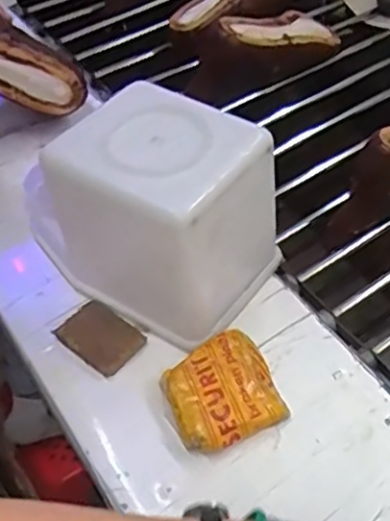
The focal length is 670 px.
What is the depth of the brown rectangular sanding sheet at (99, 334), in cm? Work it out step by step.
Endpoints: (73, 313), (129, 359)
Physical span ≈ 6.5 cm
Apparent span = √((129 − 73)² + (359 − 313)²) = 72 px
Depth = focal length × physical span ÷ apparent span = 670 × 6.5 ÷ 72 = 60.5 cm
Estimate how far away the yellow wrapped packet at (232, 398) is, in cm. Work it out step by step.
Endpoints: (172, 415), (269, 368)
Physical span ≈ 8.9 cm
Apparent span = √((269 − 172)² + (415 − 368)²) = 108 px
Depth = focal length × physical span ÷ apparent span = 670 × 8.9 ÷ 108 = 55.2 cm
